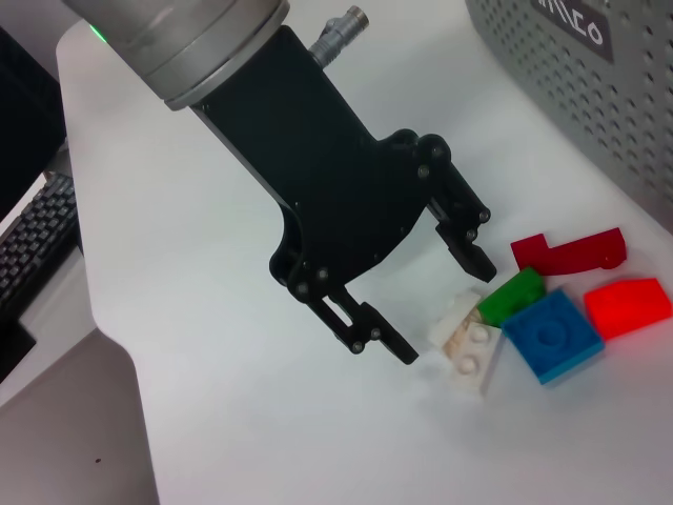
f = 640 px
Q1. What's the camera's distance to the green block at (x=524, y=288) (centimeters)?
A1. 29.5 centimeters or so.

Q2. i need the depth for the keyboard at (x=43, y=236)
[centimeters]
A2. It's roughly 82.4 centimeters from the lens.

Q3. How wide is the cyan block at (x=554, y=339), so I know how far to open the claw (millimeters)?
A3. I'd estimate 30 millimeters.

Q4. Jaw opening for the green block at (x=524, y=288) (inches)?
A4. Close to 0.5 inches.

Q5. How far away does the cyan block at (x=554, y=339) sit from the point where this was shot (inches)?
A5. About 10.9 inches from the camera.

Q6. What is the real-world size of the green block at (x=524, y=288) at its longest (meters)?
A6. Probably 0.032 meters.

